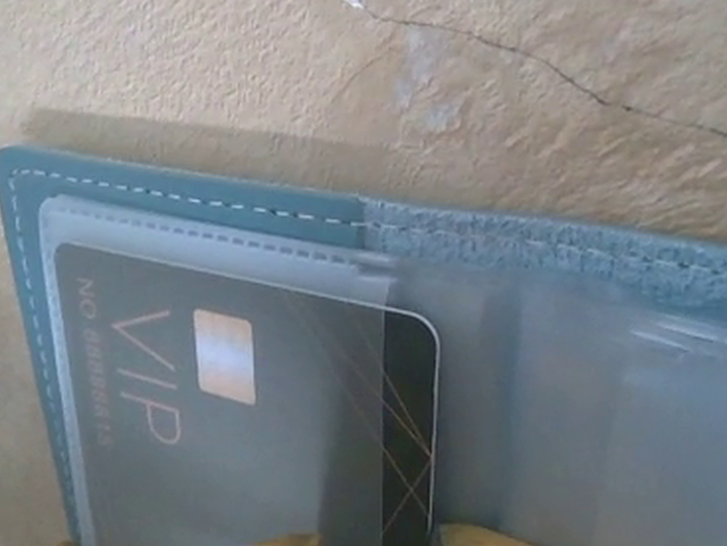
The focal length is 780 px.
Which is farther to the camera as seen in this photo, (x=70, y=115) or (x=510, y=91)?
(x=70, y=115)

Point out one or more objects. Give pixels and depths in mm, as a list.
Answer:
- dark VIP credit card (411,408): 83 mm

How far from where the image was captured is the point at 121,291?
99 millimetres

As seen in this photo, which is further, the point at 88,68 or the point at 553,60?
the point at 88,68

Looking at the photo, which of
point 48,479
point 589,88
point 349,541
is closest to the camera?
point 589,88

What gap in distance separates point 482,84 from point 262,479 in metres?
0.054

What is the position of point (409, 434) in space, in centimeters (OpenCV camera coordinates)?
(0.5, 1.7, 8.4)

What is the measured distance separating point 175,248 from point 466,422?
4.0 centimetres

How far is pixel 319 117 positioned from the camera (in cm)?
8.7

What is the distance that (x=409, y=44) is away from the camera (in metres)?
0.079

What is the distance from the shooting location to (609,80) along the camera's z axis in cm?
7.0

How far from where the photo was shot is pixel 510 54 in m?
0.074

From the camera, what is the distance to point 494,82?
0.076 metres

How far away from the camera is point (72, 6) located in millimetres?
101

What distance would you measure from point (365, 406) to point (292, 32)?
0.042 meters

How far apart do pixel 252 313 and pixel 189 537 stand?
0.038 m

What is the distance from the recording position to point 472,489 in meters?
0.085

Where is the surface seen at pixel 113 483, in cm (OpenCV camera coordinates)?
(-3.6, 3.0, 11.2)
